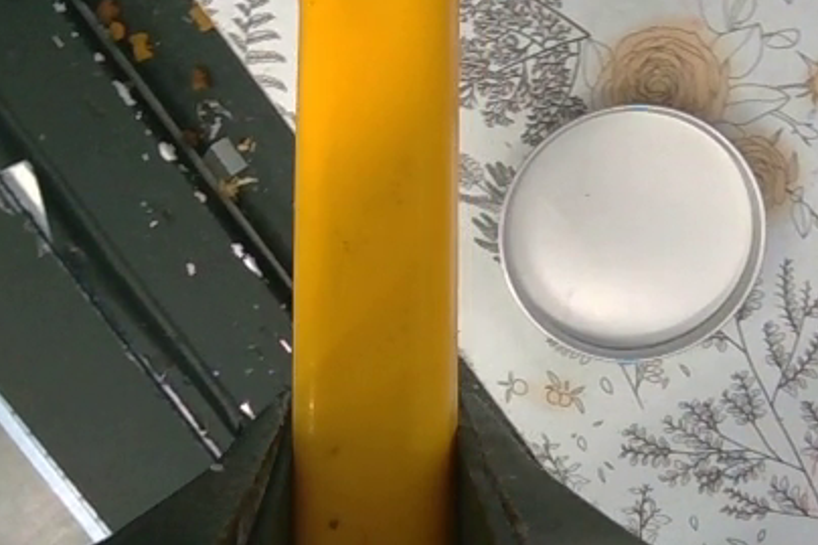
**Question:** How wide should I open the fingers to get around the white lid in centimeters?
**Answer:** 8.7 cm

**Question:** camera to the white lid distance pls
(Unit: centimeters)
**Answer:** 29.6 cm

